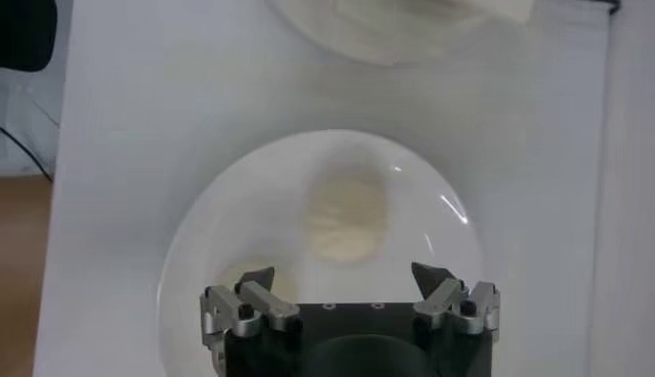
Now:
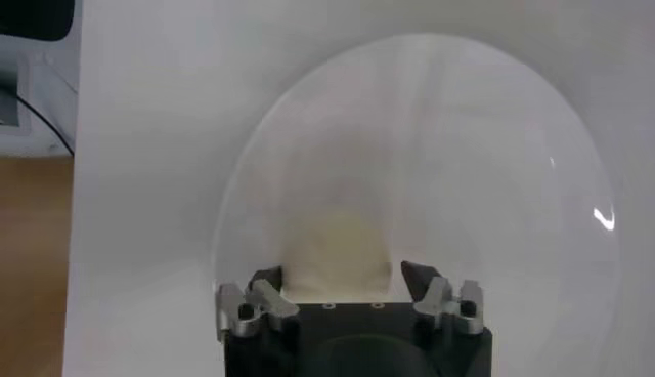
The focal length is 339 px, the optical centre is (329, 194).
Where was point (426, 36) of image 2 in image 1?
[331, 133]
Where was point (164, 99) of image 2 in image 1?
[126, 176]
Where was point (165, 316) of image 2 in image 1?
[119, 345]
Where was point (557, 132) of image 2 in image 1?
[438, 203]
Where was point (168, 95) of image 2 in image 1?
[129, 173]
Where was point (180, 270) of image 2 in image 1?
[133, 309]
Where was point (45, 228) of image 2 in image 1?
[14, 244]
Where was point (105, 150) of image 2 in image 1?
[77, 215]
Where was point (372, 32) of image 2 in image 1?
[295, 123]
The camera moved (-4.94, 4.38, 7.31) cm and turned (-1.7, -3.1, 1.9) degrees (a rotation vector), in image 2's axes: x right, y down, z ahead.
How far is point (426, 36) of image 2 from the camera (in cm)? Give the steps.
Same point in image 1: (331, 133)
Lens distortion: small
With the camera's turn undone = (331, 133) rotated by (1.7, 3.1, -1.9) degrees = (347, 122)
Parallax in y = 122 − 36 = 86 px
Pixels from centre = 122 − 194 = -72 px
Depth = (focal length × move down − pixels from centre × move ahead) / parallax = (339 × 4.38 − (-72) × 7.31) / 86 = (1484.82 − (-526.32)) / 86 = 2011.14 / 86 = 23.4 cm
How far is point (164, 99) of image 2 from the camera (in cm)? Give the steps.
Same point in image 1: (126, 176)
Lens distortion: small
With the camera's turn undone = (126, 176) rotated by (1.7, 3.1, -1.9) degrees = (149, 173)
Parallax in y = 173 − 99 = 74 px
Pixels from centre = 173 − 194 = -21 px
Depth = (focal length × move down − pixels from centre × move ahead) / parallax = (339 × 4.38 − (-21) × 7.31) / 74 = (1484.82 − (-153.51)) / 74 = 1638.33 / 74 = 22.1 cm
